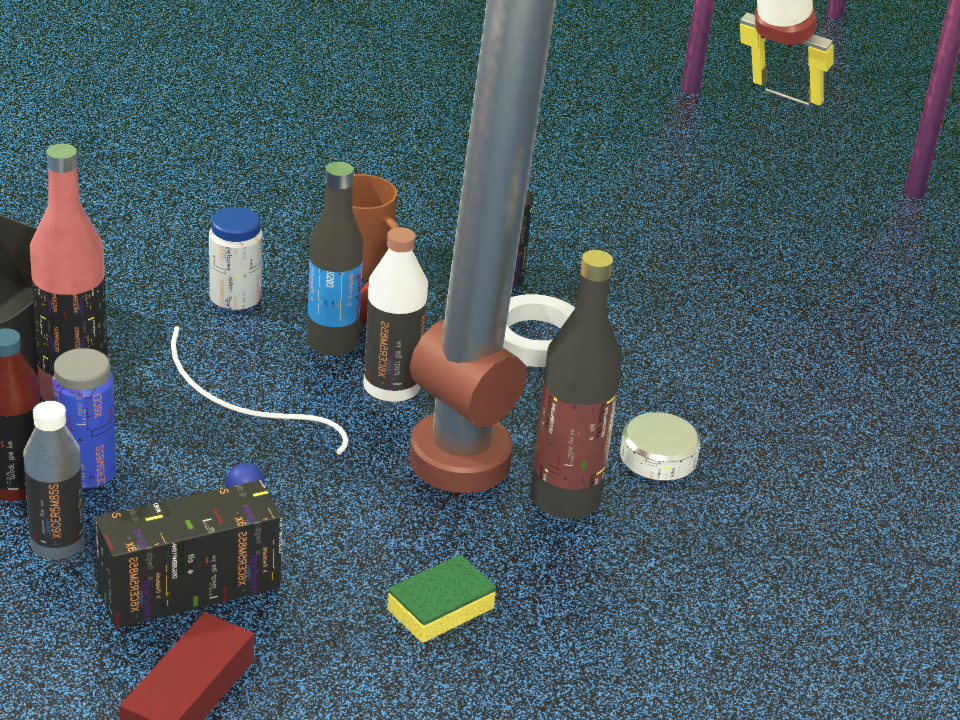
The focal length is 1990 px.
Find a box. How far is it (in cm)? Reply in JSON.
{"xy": [188, 553], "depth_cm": 188.1}
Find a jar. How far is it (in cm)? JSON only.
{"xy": [88, 410], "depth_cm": 199.4}
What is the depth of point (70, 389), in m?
1.984
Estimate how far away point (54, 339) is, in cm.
211.4
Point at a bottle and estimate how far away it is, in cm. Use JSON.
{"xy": [66, 272], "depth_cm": 206.3}
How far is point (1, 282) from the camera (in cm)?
234.5
